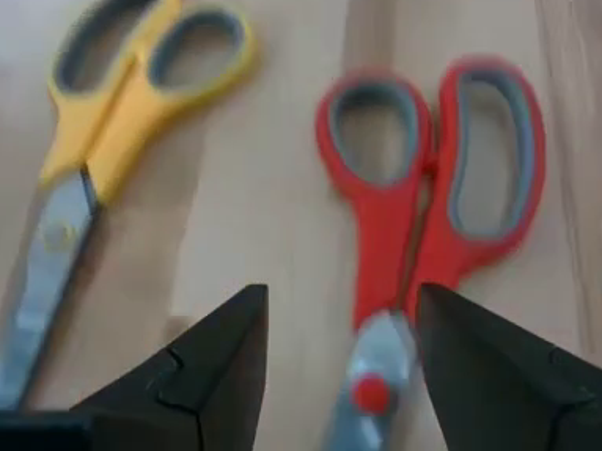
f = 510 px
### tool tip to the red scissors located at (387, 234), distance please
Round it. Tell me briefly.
0.05 meters from the fingertips.

